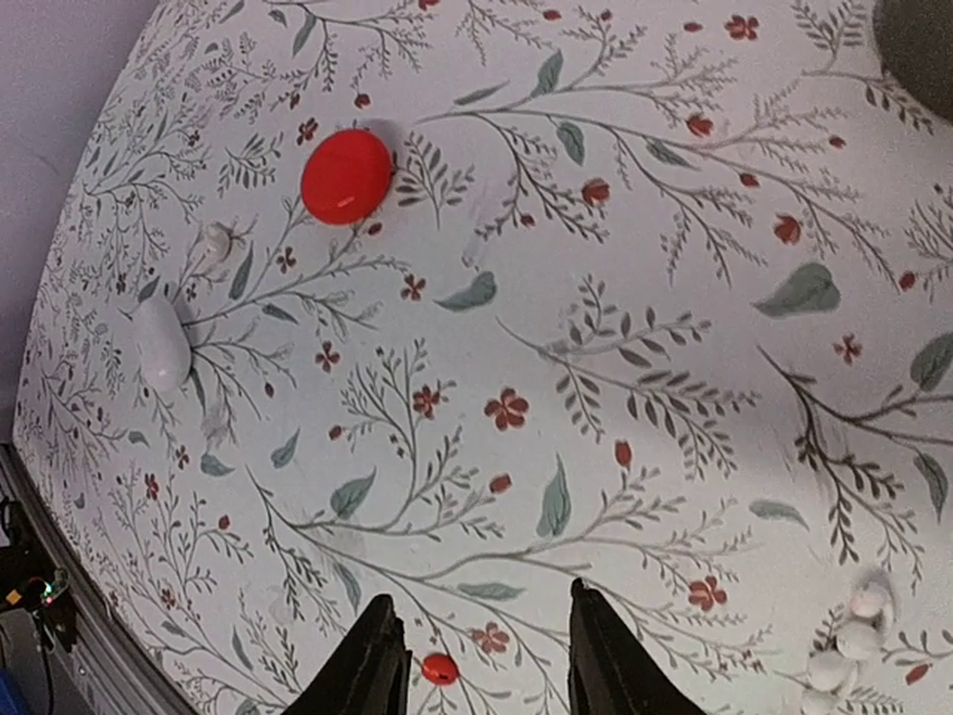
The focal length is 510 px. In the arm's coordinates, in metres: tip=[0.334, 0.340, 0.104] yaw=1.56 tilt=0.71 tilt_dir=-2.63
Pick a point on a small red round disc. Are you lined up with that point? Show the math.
Small red round disc: at (441, 671)
Spot straight below the gripper: (583, 530)
Gap right in the image ≈ -0.061 m
Gap up in the image ≈ -0.068 m
Image right, in the arm's axes = (cos(yaw), sin(yaw)) = (cos(1.56), sin(1.56)) = (0.011, 1.000)
Image up, in the arm's axes = (-sin(yaw), cos(yaw)) = (-1.000, 0.011)
Move = gap right · image right + gap up · image up = -0.061 · (0.011, 1.000) + (-0.068) · (-1.000, 0.011) = (0.067, -0.062) m
Goal = tip + move = (0.334, 0.340) + (0.067, -0.062) = (0.401, 0.278) m
Length of the move = √(0.067² + (-0.062)²) = 0.091 m
Lined up (within 0.02 m)? 0.091 ≥ 0.02, so no
